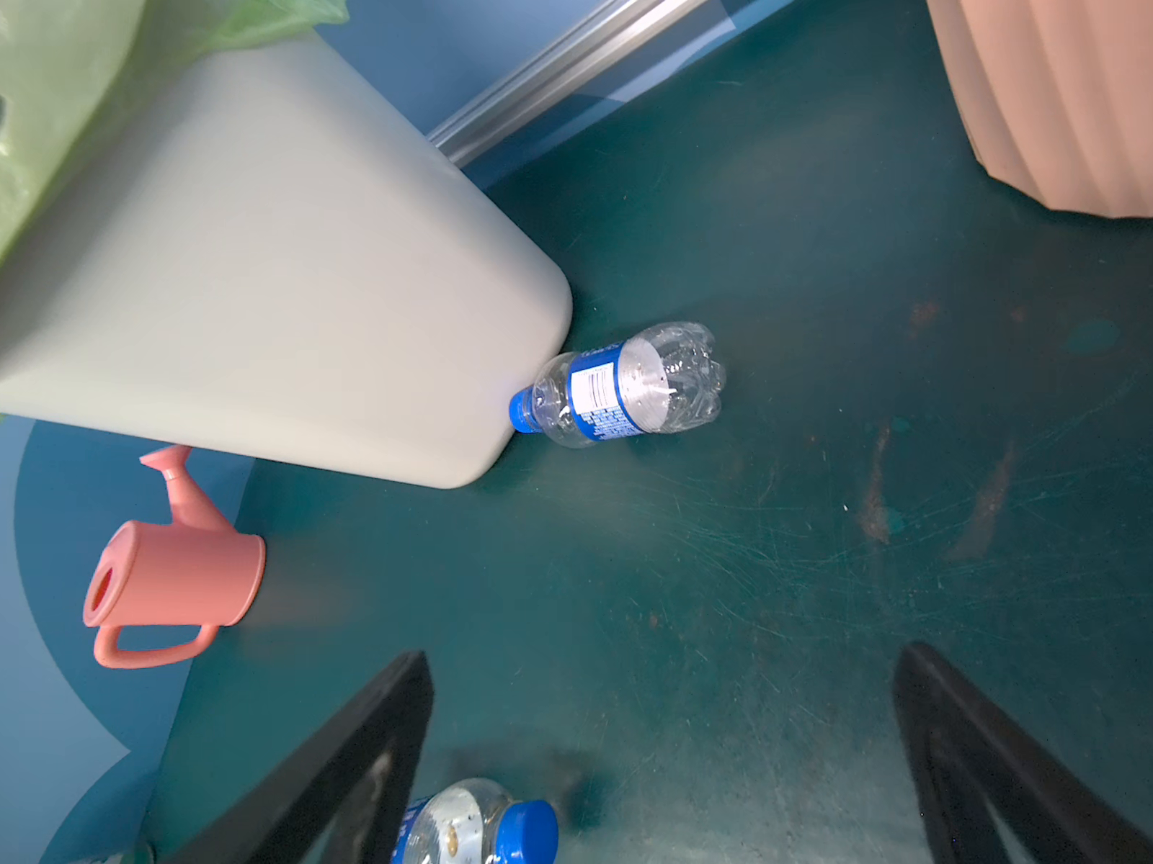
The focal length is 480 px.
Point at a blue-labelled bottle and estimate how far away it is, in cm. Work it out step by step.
Pixel: (643, 385)
Opposite edges: (603, 348), (629, 435)
Span in the image = √((629 − 603)² + (435 − 348)²) = 91 px
Physical span ≈ 5.2 cm
Depth = focal length × physical span ÷ span in the image = 480 × 5.2 ÷ 91 = 27.4 cm
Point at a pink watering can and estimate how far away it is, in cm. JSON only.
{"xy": [182, 571], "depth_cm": 49.6}
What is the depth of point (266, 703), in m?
0.476
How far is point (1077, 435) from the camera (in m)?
0.208
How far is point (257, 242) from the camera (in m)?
0.224
